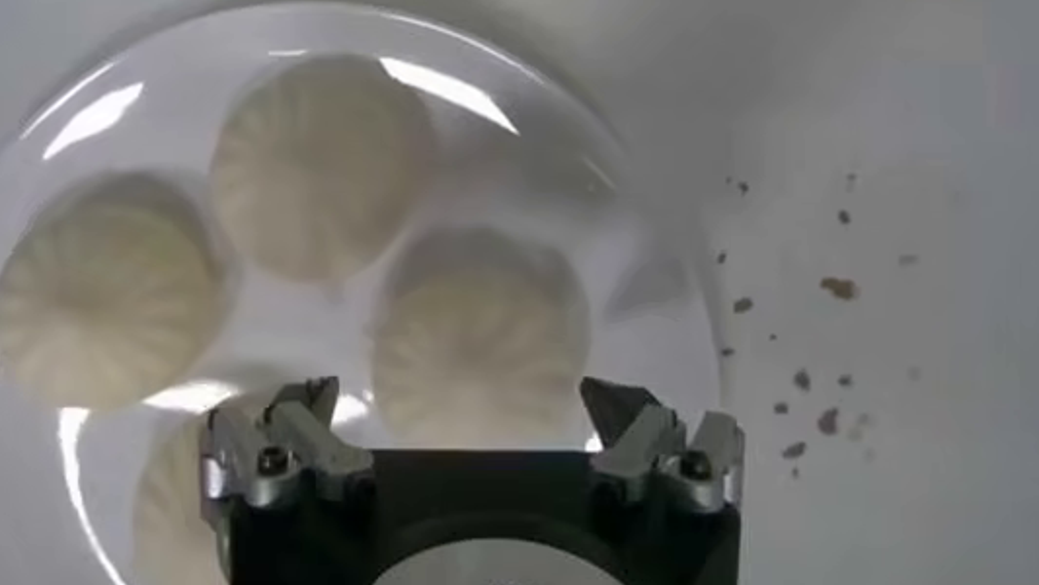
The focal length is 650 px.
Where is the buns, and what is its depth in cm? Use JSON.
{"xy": [318, 160], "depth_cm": 23.0}
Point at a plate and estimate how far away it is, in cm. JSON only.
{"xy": [38, 131], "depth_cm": 24.9}
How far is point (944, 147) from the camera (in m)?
0.266
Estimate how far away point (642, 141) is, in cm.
27.1
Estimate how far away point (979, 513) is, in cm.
26.3
